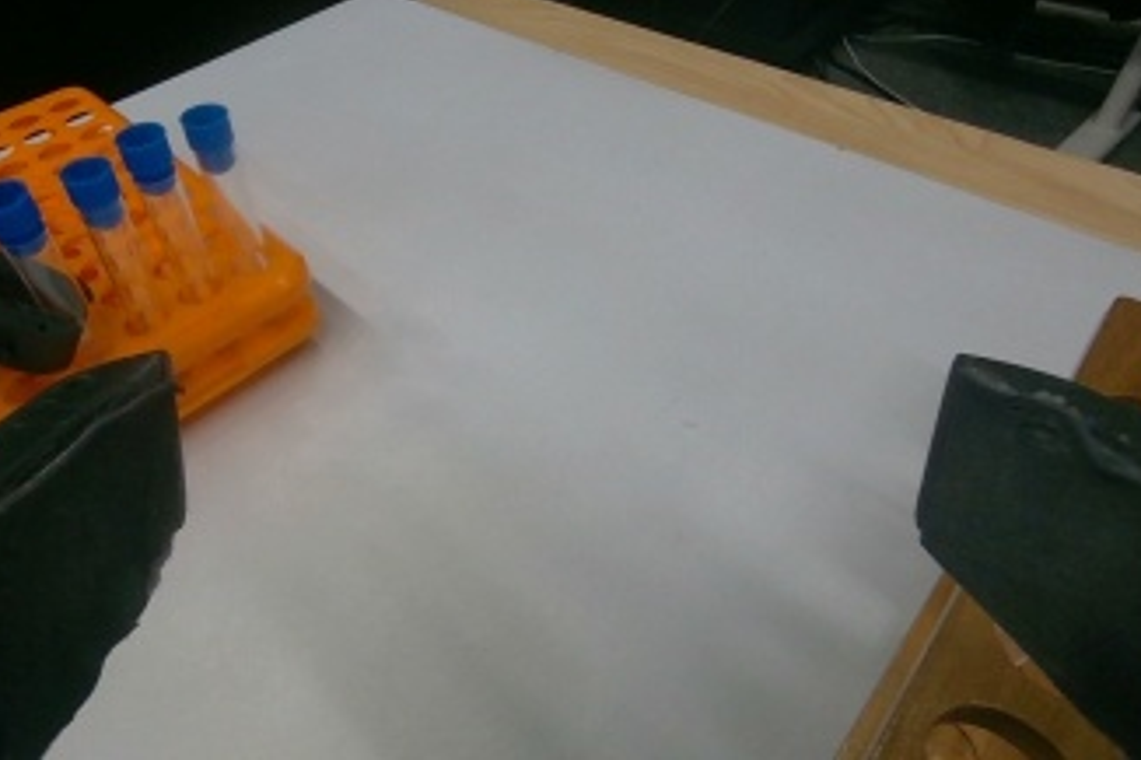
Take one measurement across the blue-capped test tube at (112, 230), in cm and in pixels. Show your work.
Physical span ≈ 6.6 cm
Endpoints: (79, 158), (156, 324)
Span in the image = √((156 - 79)² + (324 - 158)²) = 183 px
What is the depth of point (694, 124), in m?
0.428
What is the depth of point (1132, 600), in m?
0.063
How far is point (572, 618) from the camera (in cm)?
23.5
